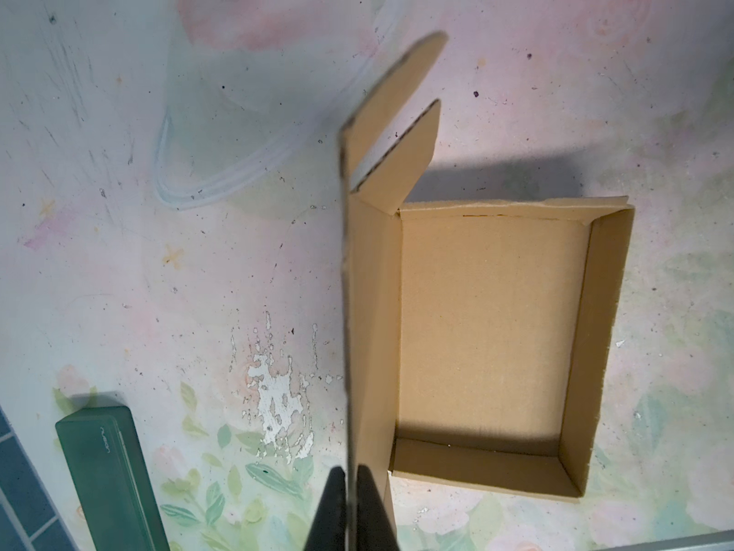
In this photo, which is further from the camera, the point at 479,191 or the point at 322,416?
the point at 322,416

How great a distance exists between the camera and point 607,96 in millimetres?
242

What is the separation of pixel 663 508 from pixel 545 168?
0.977 feet

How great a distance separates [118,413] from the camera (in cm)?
30.1

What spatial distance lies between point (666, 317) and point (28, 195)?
0.579 m

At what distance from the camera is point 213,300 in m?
0.287

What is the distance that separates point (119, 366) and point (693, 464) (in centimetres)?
54.5

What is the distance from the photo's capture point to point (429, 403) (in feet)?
0.897

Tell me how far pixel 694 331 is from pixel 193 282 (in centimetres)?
42.5

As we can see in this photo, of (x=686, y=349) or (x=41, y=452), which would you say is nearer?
(x=686, y=349)

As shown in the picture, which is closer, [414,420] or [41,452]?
[414,420]

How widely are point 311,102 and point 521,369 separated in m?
0.267

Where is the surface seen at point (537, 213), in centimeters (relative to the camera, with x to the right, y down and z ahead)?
(12.3, -4.0, 23.7)

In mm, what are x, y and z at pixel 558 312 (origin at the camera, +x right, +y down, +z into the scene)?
(150, 29, 253)

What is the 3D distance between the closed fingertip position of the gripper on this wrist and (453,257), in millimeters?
198

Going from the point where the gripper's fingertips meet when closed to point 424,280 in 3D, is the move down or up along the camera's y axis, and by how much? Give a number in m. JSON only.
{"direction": "up", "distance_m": 0.052}

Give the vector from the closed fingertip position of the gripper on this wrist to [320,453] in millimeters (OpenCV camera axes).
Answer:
(-40, 110, 209)

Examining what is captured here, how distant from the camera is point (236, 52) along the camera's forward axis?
0.846 feet

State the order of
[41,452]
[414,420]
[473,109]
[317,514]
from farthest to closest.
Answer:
1. [41,452]
2. [414,420]
3. [473,109]
4. [317,514]

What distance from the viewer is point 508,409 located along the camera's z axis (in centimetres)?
26.5

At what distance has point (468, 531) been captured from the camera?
29.6cm

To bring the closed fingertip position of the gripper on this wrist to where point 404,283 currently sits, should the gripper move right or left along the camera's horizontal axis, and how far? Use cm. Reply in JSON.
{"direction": "right", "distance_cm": 3.8}

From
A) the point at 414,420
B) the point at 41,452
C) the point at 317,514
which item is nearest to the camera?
the point at 317,514

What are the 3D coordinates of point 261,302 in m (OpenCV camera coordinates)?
(-0.100, 0.025, 0.283)

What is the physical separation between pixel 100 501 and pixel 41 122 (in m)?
0.364

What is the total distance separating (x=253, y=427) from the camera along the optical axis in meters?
0.302

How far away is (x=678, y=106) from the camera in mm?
240
